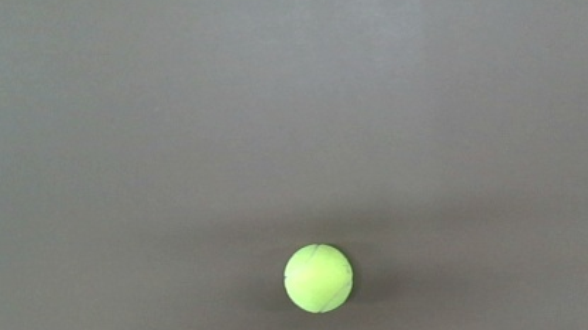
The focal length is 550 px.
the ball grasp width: 6.7 cm.
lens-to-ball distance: 50.6 cm.
